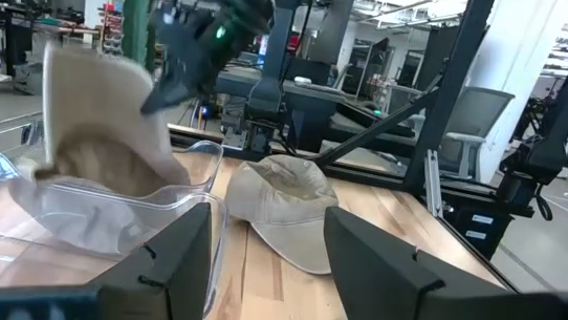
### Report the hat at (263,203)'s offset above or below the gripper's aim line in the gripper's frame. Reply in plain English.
The up/down move of the end effector in its own frame that lines it up with the hat at (263,203) is 12 cm down.

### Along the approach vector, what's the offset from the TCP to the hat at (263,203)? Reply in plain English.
Measured along the approach axis, the fingertips are short of the hat at (263,203) by 24 cm.

